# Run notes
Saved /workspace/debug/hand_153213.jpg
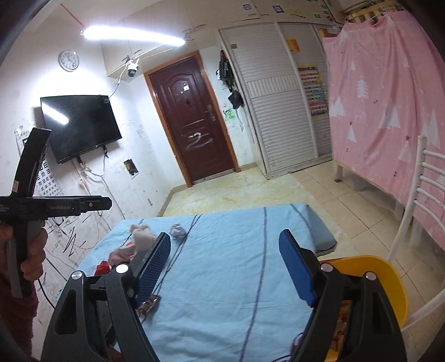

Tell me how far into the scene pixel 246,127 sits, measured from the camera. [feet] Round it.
7

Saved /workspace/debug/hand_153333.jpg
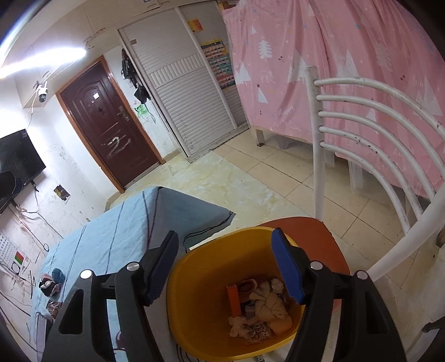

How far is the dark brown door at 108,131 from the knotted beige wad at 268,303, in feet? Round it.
9

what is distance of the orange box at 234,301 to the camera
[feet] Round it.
1

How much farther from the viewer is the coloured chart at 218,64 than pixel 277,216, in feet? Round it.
2

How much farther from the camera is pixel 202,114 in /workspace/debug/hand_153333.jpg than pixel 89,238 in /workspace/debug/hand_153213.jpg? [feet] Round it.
3

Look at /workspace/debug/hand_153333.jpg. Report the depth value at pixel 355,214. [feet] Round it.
3

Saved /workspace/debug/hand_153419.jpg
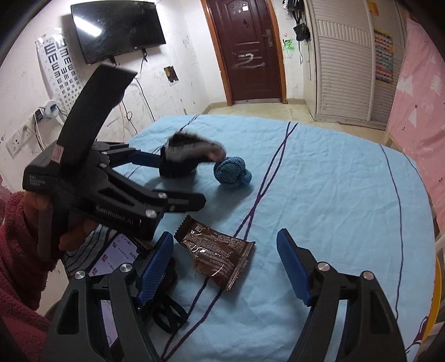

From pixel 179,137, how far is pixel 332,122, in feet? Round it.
7

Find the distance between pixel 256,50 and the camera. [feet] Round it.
6

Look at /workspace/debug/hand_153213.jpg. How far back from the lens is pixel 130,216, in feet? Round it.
5

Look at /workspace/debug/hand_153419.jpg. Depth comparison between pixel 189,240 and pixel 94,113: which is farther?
pixel 189,240

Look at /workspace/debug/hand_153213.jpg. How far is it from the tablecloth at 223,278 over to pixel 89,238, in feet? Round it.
4

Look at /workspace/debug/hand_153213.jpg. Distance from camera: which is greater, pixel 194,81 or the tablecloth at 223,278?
pixel 194,81

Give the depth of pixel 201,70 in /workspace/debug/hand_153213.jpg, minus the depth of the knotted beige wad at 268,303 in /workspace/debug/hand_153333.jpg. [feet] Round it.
6

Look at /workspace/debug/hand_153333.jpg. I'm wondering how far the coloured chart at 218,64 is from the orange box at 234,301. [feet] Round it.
8

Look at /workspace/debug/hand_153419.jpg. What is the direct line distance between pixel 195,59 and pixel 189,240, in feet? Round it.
8

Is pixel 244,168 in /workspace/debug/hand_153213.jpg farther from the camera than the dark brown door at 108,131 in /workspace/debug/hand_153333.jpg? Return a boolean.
true

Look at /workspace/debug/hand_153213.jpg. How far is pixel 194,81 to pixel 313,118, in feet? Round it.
6

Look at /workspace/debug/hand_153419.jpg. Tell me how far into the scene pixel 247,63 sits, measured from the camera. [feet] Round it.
6

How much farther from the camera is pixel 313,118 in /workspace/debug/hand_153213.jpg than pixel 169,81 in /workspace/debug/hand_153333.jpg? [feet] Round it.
1

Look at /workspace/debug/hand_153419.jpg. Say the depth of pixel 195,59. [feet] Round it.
6

